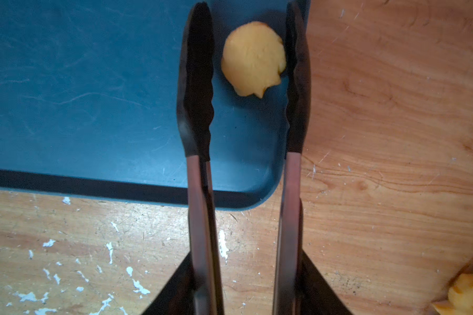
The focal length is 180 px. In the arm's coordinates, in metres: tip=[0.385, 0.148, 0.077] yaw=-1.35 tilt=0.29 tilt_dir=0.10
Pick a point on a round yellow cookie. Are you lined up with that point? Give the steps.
Round yellow cookie: pixel (253, 59)
Spot straight below the gripper: (245, 208)
Error right in the image ≈ 0.004 m
Error up in the image ≈ 0.100 m
Image right, in the arm's axes = (cos(yaw), sin(yaw)) = (cos(-1.35), sin(-1.35)) = (0.219, -0.976)
Image up, in the arm's axes = (-sin(yaw), cos(yaw)) = (0.976, 0.219)
Move = error right × image right + error up × image up = 0.004 × (0.219, -0.976) + 0.100 × (0.976, 0.219) = (0.098, 0.018) m
Target = tip + move = (0.385, 0.148) + (0.098, 0.018) = (0.483, 0.166) m
Length of the move = √(0.098² + 0.018²) = 0.100 m
Lined up (within 0.02 m)? 0.100 ≥ 0.02, so no
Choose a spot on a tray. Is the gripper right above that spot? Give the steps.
Tray: pixel (81, 95)
Spot straight below the gripper: (245, 208)
Error right in the image ≈ -0.122 m
Error up in the image ≈ 0.082 m
Image right, in the arm's axes = (cos(yaw), sin(yaw)) = (cos(-1.35), sin(-1.35)) = (0.219, -0.976)
Image up, in the arm's axes = (-sin(yaw), cos(yaw)) = (0.976, 0.219)
Move = error right × image right + error up × image up = -0.122 × (0.219, -0.976) + 0.082 × (0.976, 0.219) = (0.053, 0.137) m
Target = tip + move = (0.385, 0.148) + (0.053, 0.137) = (0.438, 0.285) m
Length of the move = √(0.053² + 0.137²) = 0.147 m
Lined up (within 0.02 m)? 0.147 ≥ 0.02, so no
